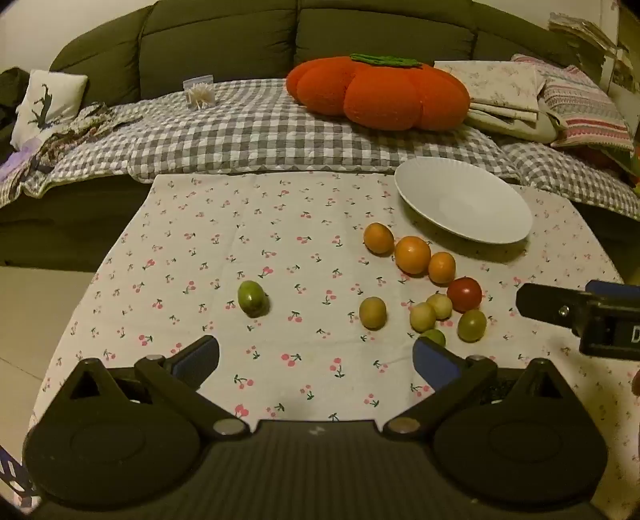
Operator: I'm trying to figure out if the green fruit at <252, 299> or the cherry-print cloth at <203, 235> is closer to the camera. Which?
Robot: the green fruit
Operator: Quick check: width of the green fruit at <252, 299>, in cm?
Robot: 3.2 cm
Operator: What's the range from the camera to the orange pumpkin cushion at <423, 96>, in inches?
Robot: 16.3 in
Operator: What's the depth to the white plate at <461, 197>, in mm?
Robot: 424 mm
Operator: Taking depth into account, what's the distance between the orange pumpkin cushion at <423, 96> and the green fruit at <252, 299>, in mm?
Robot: 418 mm
